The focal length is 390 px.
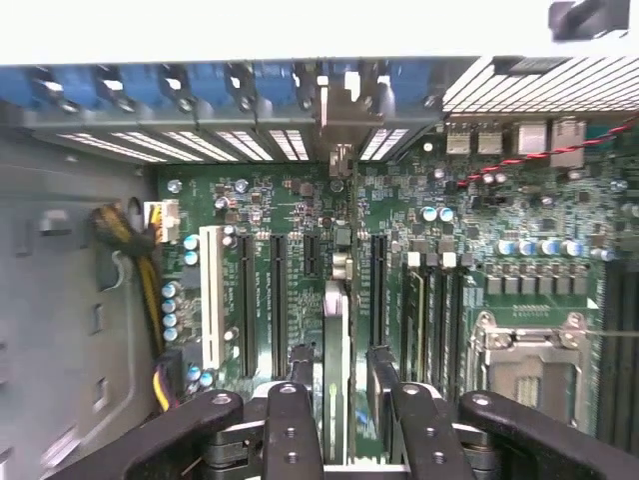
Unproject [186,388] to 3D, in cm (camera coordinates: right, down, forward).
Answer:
(-8.3, 9.0, 24.5)

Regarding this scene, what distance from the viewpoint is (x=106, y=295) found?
0.655ft

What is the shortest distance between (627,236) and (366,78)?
0.690 feet

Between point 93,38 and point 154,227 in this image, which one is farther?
point 154,227

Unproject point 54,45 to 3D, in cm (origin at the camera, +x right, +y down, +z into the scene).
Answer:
(-6.2, -4.7, 9.2)

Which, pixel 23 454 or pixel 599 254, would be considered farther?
pixel 599 254

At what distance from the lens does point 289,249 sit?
0.243m

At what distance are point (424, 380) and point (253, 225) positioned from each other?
5.66 inches

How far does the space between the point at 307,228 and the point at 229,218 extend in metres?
0.048

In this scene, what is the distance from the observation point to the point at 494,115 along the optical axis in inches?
7.89

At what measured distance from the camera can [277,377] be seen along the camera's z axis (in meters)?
0.246

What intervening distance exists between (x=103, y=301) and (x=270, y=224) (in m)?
0.100

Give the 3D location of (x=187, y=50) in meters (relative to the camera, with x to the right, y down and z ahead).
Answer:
(-0.030, -0.045, 0.090)

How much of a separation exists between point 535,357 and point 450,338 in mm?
54

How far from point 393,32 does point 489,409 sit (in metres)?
0.092

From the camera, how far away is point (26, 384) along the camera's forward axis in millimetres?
146

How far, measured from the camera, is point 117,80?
0.125 metres

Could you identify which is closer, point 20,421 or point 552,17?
point 552,17

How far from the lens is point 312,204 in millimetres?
241

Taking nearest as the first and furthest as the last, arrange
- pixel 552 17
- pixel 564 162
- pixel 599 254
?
pixel 552 17 → pixel 564 162 → pixel 599 254

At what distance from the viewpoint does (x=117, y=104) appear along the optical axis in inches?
5.14

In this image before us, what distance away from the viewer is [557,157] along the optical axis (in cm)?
20.7

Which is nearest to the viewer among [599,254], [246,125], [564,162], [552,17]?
[552,17]
